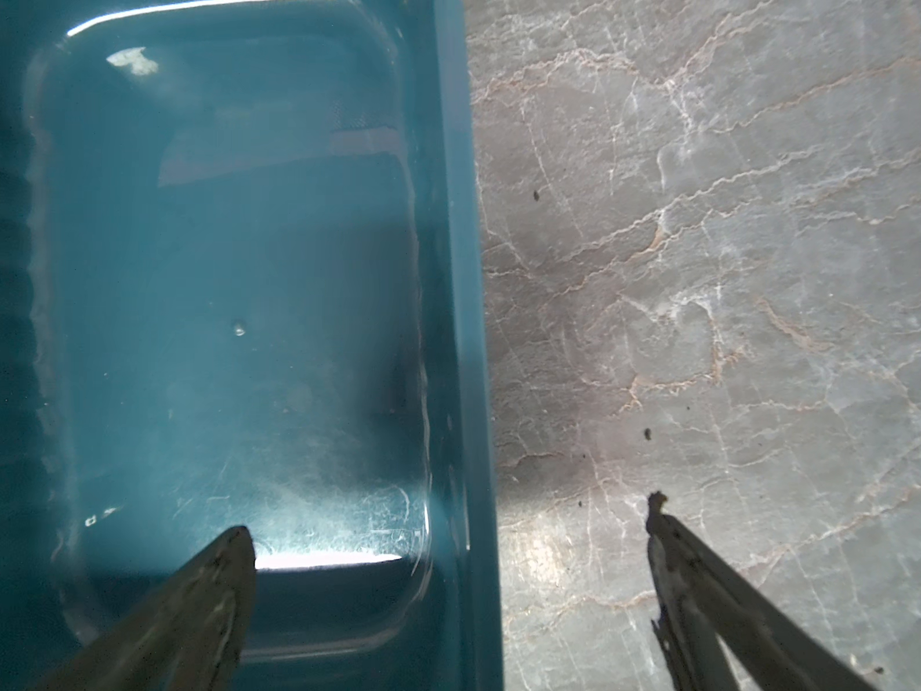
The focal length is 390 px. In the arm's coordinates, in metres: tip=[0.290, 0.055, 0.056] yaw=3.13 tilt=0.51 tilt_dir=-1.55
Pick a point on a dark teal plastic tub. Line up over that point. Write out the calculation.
Dark teal plastic tub: pixel (194, 346)
Going straight down, the gripper lands at: (451, 499)
Gap right in the image ~ -0.095 m
Gap up in the image ~ 0.050 m
Image right, in the arm's axes = (cos(yaw), sin(yaw)) = (cos(3.13), sin(3.13)) = (-1.000, 0.012)
Image up, in the arm's axes = (-sin(yaw), cos(yaw)) = (-0.012, -1.000)
Move = gap right * image right + gap up * image up = -0.095 * (-1.000, 0.012) + 0.050 * (-0.012, -1.000) = (0.094, -0.051) m
Target = tip + move = (0.290, 0.055) + (0.094, -0.051) = (0.384, 0.004) m
Length of the move = sqrt(0.094**2 + (-0.051)**2) = 0.107 m
Already lined up (within 0.02 m)? 0.107 >= 0.02, so no
